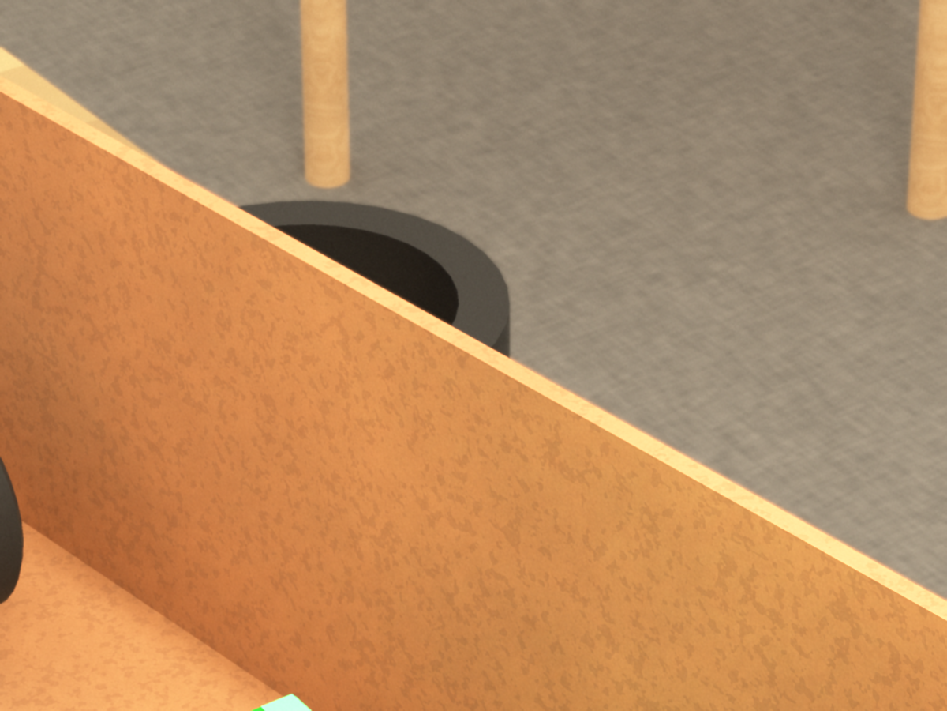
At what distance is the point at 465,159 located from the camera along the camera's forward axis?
245.6cm

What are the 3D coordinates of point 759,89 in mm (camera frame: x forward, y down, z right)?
(2538, -176, 189)

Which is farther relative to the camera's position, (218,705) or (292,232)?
(292,232)

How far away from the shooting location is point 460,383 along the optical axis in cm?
76.5

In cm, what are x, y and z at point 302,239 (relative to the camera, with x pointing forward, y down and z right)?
(95.3, -2.9, -4.2)

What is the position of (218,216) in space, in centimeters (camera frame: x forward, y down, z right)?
(80.8, -2.9, -5.4)

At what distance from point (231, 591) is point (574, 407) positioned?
0.474 feet

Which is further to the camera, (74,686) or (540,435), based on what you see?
(74,686)

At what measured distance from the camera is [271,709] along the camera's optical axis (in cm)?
72.5

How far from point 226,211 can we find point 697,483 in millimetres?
140

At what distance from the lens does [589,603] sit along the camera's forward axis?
75.9cm

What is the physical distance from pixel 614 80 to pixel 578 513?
1.813m

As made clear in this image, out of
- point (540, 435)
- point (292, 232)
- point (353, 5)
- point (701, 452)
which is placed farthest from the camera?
point (353, 5)

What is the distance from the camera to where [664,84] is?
2.545m

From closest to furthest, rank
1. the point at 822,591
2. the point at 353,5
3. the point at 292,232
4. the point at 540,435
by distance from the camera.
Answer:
the point at 822,591, the point at 540,435, the point at 292,232, the point at 353,5

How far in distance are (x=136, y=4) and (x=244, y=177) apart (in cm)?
26.3

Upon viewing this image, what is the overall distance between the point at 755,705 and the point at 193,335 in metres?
0.168

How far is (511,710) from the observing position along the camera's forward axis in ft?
2.602

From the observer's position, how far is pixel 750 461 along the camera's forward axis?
84.70 inches

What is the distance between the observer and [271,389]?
2.680ft

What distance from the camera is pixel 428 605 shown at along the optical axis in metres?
0.802

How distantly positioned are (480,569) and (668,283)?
154.5cm

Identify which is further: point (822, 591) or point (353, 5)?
point (353, 5)
